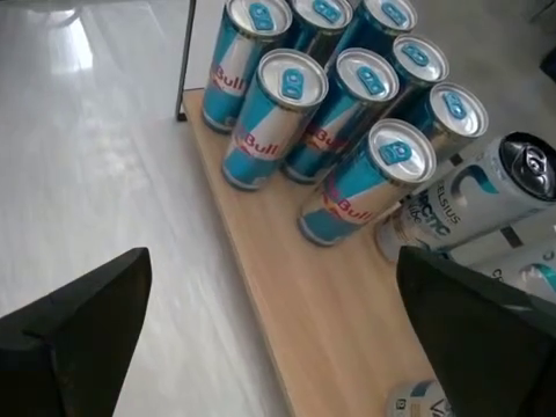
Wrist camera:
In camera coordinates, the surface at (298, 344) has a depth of 328 mm.
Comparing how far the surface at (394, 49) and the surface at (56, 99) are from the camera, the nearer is the surface at (394, 49).
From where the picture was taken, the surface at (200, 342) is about 345 mm away.
